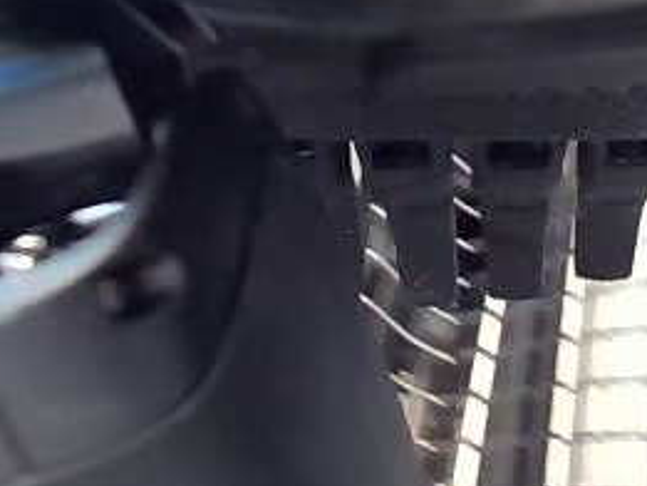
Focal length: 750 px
What depth does the camera see the spot at (x=338, y=479) at in cm?
6.9 cm
Estimate the real-world distance between the spot at (x=231, y=50) and the spot at (x=556, y=224). I need it in cm.
8.7 cm
I want to know how far the spot at (x=224, y=469) is from the camera. I need it in cm.
6.0 cm
In this picture, how far from the camera is the spot at (x=556, y=224) in cm?
13.4 cm
From this vantage point, how far off is the spot at (x=345, y=440) in cm?
7.0 cm
